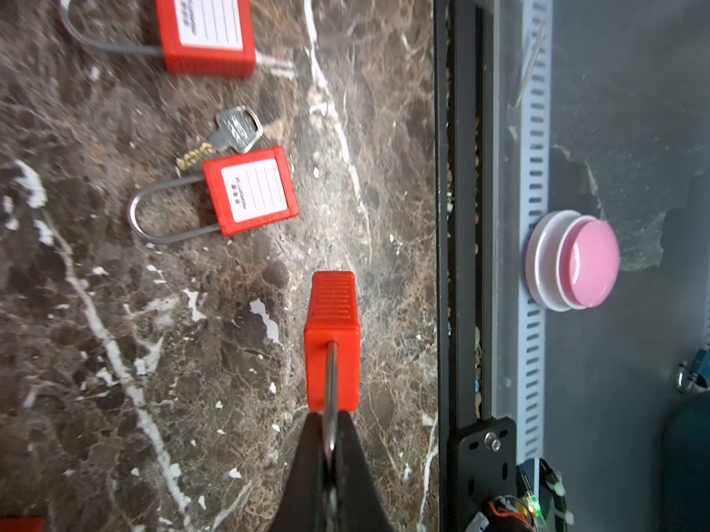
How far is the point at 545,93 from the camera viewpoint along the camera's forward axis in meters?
0.280

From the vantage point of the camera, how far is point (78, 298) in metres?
0.144

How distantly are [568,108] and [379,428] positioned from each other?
1.044 feet

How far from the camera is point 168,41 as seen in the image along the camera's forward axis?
0.443ft

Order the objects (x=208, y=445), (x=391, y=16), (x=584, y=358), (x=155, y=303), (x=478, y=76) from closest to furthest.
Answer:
(x=155, y=303)
(x=208, y=445)
(x=391, y=16)
(x=478, y=76)
(x=584, y=358)

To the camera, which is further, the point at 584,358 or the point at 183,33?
the point at 584,358

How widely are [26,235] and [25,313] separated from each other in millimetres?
36

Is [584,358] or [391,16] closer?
[391,16]

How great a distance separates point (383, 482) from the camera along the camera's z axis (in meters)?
0.244

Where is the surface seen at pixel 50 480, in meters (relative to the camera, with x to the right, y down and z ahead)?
(-0.160, 0.106, 0.146)

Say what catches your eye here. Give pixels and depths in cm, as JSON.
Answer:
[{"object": "red plastic padlock", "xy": [332, 334], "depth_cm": 10.3}]

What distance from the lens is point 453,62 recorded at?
0.779 ft

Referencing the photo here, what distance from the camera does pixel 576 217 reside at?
0.278 m

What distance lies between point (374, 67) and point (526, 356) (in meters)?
0.272

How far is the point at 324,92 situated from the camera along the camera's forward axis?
19.3 centimetres

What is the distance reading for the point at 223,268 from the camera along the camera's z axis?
0.175 m

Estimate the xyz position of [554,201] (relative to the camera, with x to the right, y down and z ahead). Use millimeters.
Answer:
(186, -58, 299)

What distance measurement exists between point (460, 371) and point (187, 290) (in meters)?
0.225
